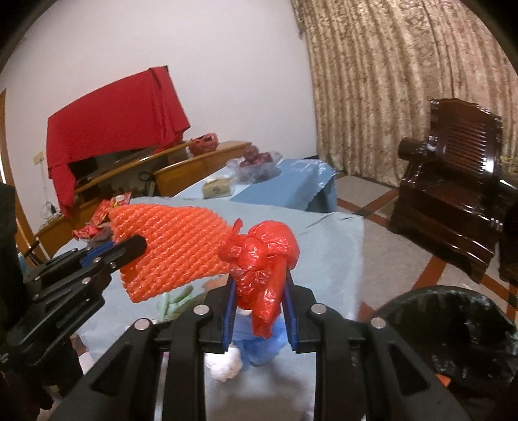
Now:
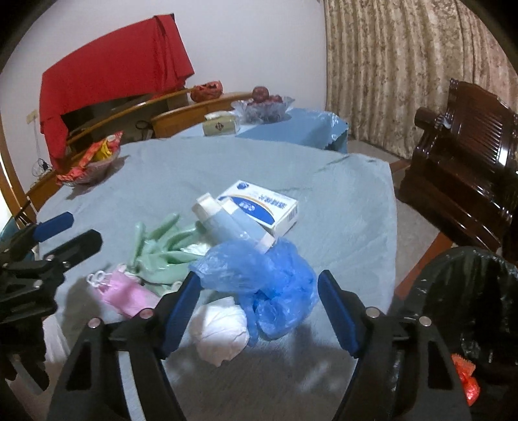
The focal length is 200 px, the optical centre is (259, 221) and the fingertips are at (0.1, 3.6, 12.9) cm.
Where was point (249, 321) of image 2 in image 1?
[241, 354]
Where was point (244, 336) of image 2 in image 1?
[239, 363]
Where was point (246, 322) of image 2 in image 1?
[239, 355]
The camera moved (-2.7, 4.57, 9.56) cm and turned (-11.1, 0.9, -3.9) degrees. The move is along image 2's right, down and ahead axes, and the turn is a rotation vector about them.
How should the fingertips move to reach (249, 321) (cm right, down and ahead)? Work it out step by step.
Same point in image 1: (241, 354)
Lens distortion: too large to triangulate
Estimated depth ≈ 13.9 cm
Right of the camera ≈ -0.8 cm
Down from the camera ≈ 7.7 cm
From the fingertips = (right, down, depth) − fingertips = (-0.8, 7.7, 13.9) − (0.1, 3.6, 12.9) = (-0.9, 4.1, 1.0) cm
Is that point where the fingertips would close? no
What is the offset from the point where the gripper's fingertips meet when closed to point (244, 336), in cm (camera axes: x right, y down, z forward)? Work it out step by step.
Same point in image 1: (239, 363)
Lens distortion: too large to triangulate
Estimated depth ≈ 12.8 cm
Right of the camera ≈ -1.1 cm
Down from the camera ≈ 8.4 cm
From the fingertips = (right, down, depth) − fingertips = (-1.1, 8.4, 12.8) − (0.1, 3.6, 12.9) = (-1.2, 4.8, -0.1) cm
Is that point where the fingertips would close? no
